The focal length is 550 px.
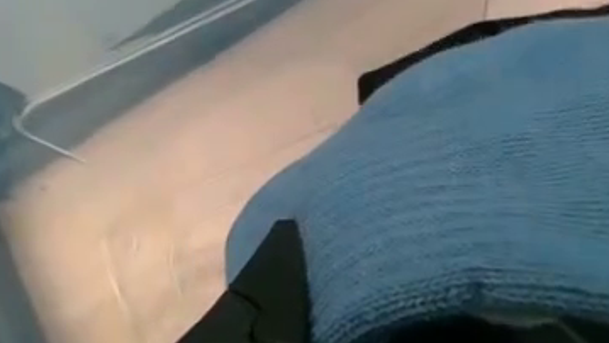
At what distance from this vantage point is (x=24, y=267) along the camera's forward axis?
9.09 inches

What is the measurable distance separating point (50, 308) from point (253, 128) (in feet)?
0.38

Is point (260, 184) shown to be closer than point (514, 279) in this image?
No

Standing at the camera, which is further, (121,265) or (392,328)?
(121,265)

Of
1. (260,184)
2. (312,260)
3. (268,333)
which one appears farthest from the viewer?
(260,184)

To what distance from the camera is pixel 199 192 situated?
22.4 centimetres

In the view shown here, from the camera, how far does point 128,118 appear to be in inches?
9.20

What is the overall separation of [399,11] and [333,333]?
0.17 metres

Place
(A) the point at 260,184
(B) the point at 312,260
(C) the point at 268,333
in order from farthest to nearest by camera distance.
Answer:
(A) the point at 260,184
(B) the point at 312,260
(C) the point at 268,333

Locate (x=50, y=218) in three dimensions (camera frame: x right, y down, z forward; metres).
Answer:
(-0.112, 0.021, 0.233)

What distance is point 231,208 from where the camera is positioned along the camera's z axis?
221 mm

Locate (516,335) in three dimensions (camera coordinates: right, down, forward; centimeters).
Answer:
(2.5, 1.9, 6.7)

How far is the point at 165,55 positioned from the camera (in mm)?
232

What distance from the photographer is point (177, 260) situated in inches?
8.76

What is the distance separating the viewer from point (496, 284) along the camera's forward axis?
73mm

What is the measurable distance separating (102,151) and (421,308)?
194 mm

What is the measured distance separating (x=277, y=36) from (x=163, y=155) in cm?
6.9

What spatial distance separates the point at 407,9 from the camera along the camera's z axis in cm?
21.9

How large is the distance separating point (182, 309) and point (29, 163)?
94 millimetres

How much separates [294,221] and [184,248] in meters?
0.13

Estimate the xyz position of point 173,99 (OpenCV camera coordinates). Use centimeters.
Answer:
(-5.6, -3.1, 23.1)

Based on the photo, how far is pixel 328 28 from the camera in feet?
0.73

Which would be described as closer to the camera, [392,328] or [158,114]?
[392,328]
